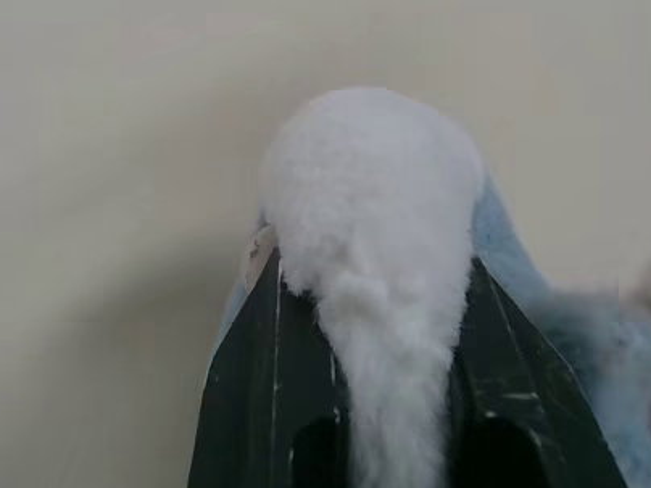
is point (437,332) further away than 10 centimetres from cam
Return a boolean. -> False
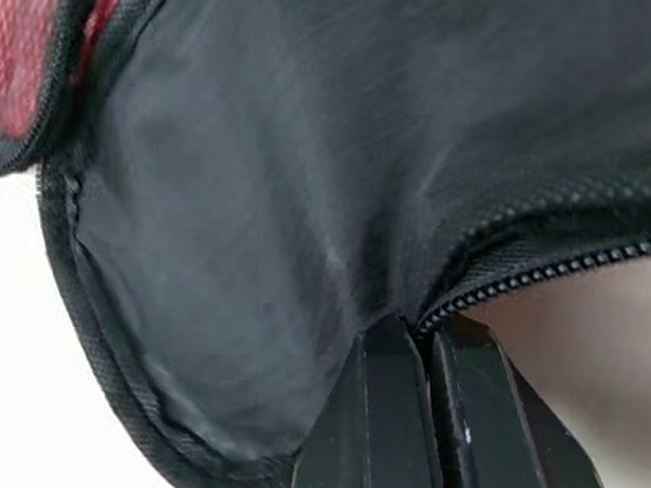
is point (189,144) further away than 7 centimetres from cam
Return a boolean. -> True
